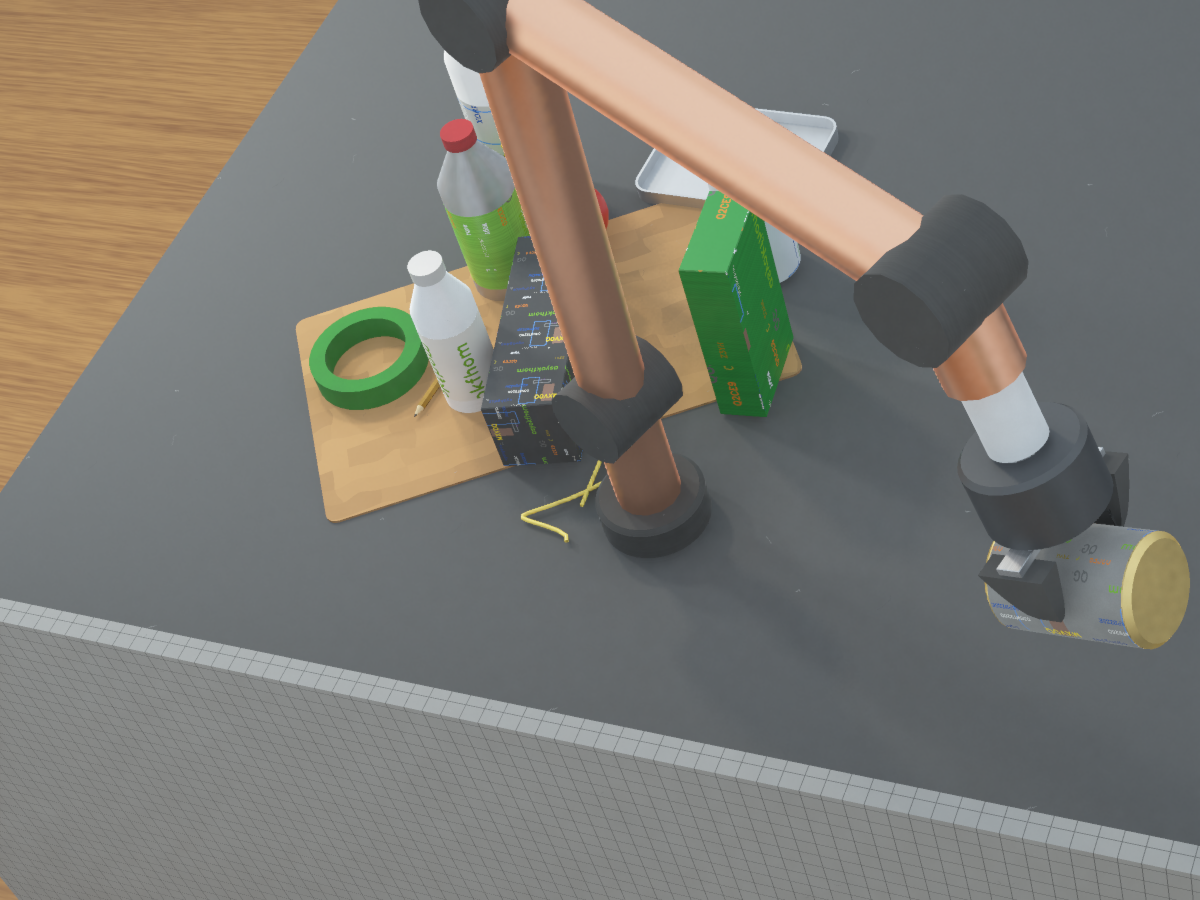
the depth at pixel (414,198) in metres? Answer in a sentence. Pixel (414,198) sits 2.24 m from the camera.
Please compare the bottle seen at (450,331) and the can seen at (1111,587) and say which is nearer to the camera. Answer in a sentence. Measured from the camera, the closer of the bottle seen at (450,331) and the can seen at (1111,587) is the can.
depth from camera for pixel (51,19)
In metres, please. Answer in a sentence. The depth of pixel (51,19) is 3.88 m.
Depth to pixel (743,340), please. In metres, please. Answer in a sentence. The depth of pixel (743,340) is 1.87 m.
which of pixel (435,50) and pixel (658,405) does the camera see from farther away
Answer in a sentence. Of pixel (435,50) and pixel (658,405), the camera is farther from pixel (435,50).
